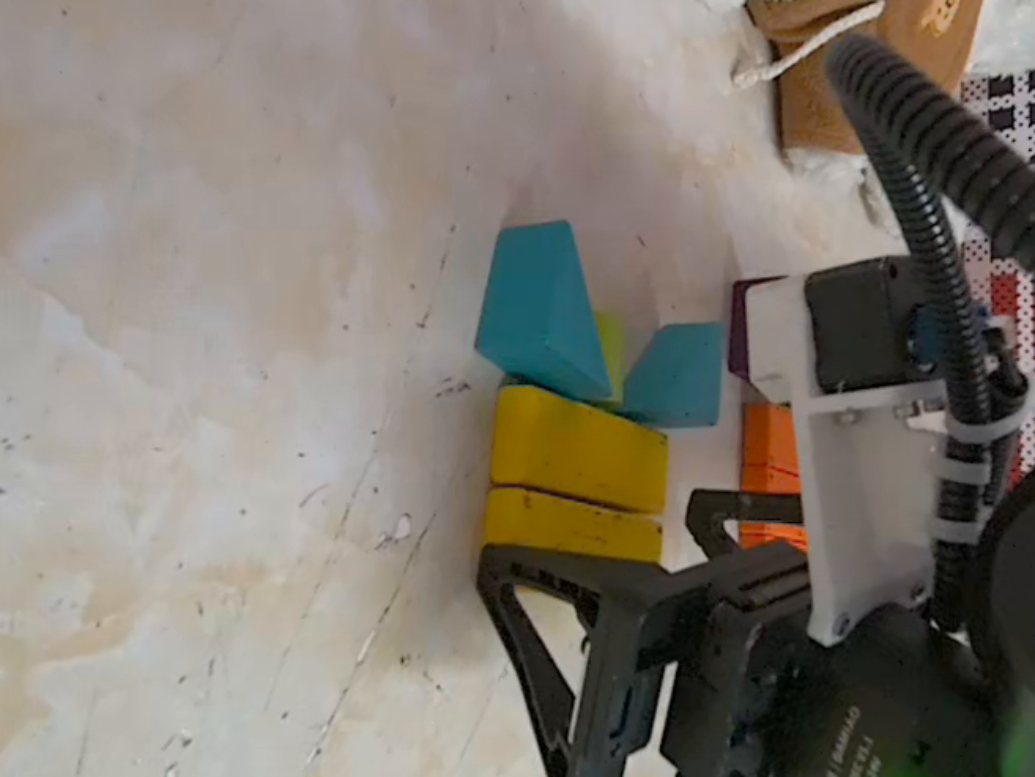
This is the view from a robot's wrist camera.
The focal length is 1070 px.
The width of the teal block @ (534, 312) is 3.8 cm.
